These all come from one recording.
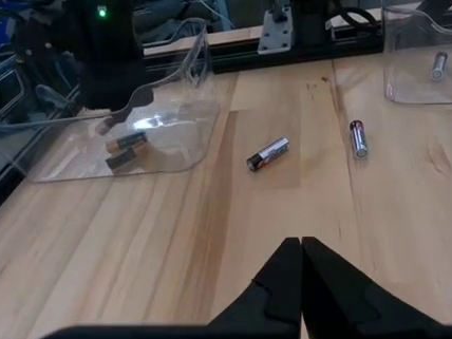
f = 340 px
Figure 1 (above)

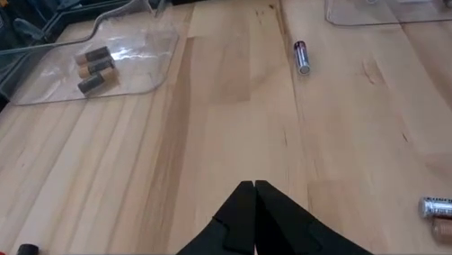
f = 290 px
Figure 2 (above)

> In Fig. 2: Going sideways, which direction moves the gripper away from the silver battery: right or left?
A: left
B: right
A
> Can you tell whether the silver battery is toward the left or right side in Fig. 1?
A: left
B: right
B
